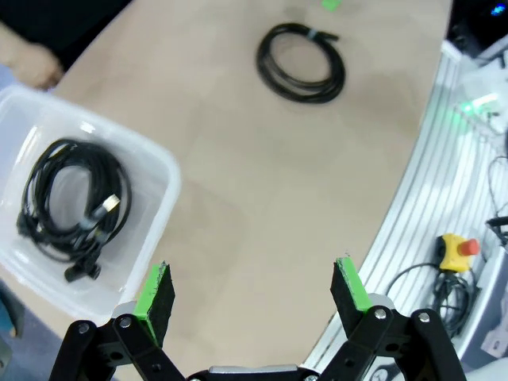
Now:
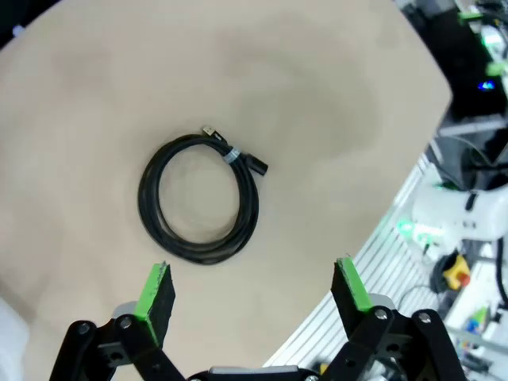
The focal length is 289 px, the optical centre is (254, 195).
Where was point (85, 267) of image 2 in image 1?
[226, 123]
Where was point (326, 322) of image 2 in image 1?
[432, 195]
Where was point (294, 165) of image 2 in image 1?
[354, 39]
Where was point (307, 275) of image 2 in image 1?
[397, 110]
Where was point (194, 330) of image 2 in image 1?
[326, 160]
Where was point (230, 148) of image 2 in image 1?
[308, 29]
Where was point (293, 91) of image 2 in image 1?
[334, 1]
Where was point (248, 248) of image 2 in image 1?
[346, 92]
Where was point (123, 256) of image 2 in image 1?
[255, 108]
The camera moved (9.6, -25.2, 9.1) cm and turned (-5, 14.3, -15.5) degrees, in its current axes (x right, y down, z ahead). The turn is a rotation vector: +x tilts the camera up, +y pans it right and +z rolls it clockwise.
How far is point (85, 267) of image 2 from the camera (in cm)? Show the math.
In image 1: (226, 123)
Lens distortion: too large to triangulate
Estimated depth ≈ 30.0 cm
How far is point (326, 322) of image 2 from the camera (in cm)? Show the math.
In image 1: (432, 195)
Lens distortion: too large to triangulate
Estimated depth ≈ 59.8 cm
